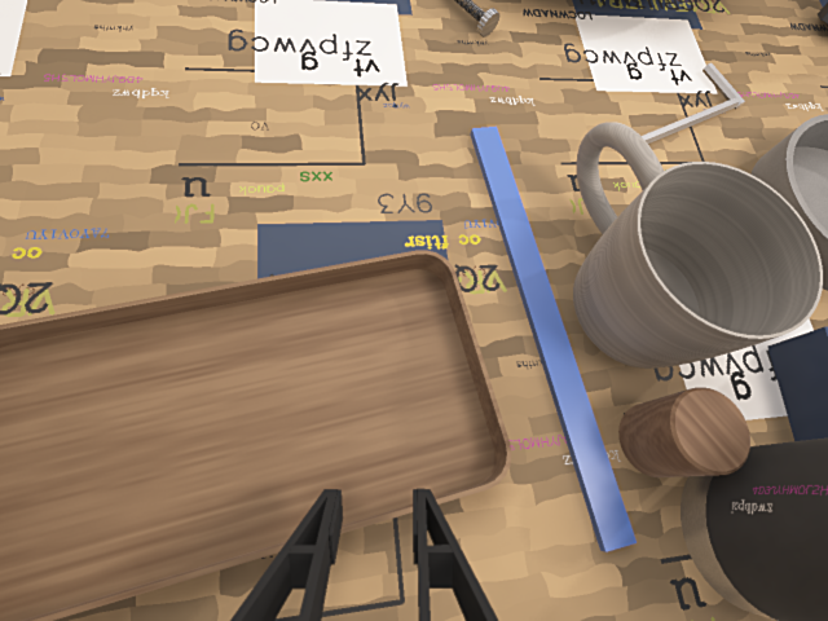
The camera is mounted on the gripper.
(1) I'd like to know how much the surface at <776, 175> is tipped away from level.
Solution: 90°.
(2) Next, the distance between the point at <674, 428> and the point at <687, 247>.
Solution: 0.10 m.
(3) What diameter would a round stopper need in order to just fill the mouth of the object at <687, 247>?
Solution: 0.07 m.
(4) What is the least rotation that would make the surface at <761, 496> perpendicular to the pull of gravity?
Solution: 90°.
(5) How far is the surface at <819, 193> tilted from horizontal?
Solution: 0°.
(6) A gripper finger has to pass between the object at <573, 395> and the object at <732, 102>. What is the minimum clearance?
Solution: 0.07 m.
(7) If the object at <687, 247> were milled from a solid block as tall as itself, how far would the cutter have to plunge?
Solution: 0.06 m.
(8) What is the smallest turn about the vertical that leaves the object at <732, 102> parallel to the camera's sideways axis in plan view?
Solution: 28°.
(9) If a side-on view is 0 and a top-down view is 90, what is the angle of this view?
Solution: 68°.
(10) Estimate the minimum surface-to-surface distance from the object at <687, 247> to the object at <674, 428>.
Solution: 0.01 m.
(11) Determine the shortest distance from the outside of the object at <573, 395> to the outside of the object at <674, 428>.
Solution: 0.01 m.
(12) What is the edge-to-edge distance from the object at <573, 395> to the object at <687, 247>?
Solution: 0.01 m.
